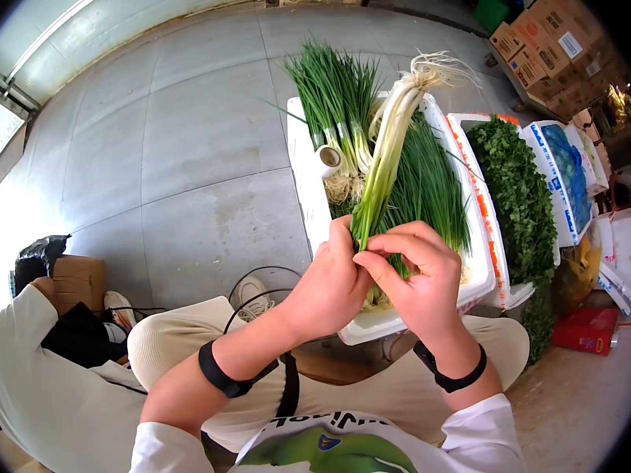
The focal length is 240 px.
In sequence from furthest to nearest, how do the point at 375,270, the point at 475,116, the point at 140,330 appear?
the point at 475,116 → the point at 140,330 → the point at 375,270

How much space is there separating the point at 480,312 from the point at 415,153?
2.418 ft

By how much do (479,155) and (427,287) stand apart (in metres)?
0.760

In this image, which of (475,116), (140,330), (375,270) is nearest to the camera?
(375,270)

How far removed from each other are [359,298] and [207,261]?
66.1 cm

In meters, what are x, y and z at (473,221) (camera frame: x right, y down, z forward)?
(0.418, -0.042, 0.544)

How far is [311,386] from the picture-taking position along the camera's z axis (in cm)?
41.5

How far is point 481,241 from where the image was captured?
52.8 centimetres

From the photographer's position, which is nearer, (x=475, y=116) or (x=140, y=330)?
(x=140, y=330)

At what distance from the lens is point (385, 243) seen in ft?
0.698

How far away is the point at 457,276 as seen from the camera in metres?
0.198

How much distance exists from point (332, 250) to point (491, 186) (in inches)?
27.83

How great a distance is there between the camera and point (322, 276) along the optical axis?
0.780 feet

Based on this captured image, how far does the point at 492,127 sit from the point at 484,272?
1.545 feet

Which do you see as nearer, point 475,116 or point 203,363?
point 203,363

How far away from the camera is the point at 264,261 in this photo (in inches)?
30.07

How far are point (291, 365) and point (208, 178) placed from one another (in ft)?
2.172

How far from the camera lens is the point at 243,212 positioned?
782 millimetres

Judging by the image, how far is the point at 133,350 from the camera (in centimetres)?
25.8

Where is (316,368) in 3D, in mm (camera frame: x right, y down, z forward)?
(5, 359, 591)

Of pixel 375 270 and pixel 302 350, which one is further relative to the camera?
pixel 302 350

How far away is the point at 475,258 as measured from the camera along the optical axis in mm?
557

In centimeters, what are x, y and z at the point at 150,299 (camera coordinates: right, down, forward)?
(-58.4, 21.9, 69.8)
